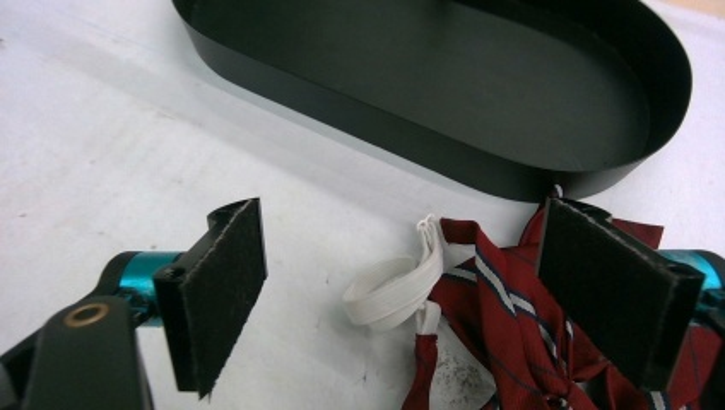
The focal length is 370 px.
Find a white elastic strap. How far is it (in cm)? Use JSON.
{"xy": [385, 294], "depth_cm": 13.3}
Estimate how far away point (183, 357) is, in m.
0.065
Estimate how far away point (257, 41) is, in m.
0.233
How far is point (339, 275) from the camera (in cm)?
16.5
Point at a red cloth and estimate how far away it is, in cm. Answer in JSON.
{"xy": [512, 325], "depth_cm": 13.4}
